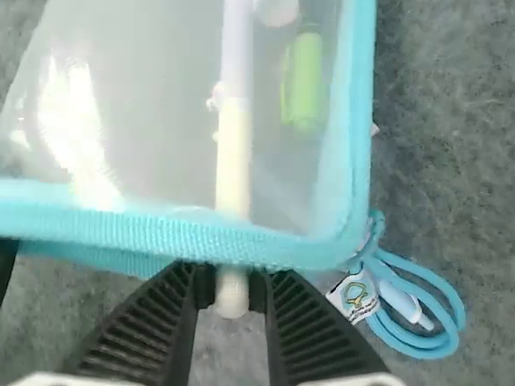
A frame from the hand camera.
The direct distance between pixel (400, 33) and the pouch near (147, 100) works out to 140 millimetres.
The vector from pixel (451, 293) to the white pen near (232, 162) has a length of 150 millimetres.
The 3D distance between pixel (402, 375) and pixel (281, 370) comes to 164 millimetres.
Of the white pen near (232, 162) and the pouch near (147, 100), the camera is closer to the white pen.
Pixel (402, 375) appears at a camera distance of 219 millimetres.
Between pixel (281, 370) and pixel (400, 33), the nearer to the camera turns out to be pixel (281, 370).
The distance of pixel (95, 315) from pixel (375, 263) is about 160 millimetres.
